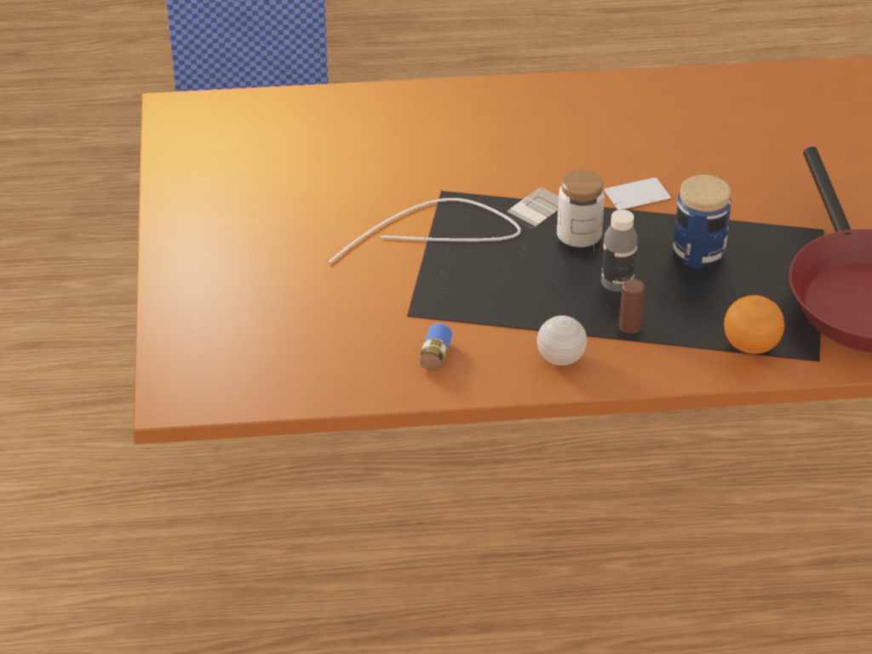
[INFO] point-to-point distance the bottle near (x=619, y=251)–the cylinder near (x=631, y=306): 0.09 meters
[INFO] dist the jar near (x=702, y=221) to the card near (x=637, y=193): 0.21 meters
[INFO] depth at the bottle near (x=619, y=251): 2.80 meters
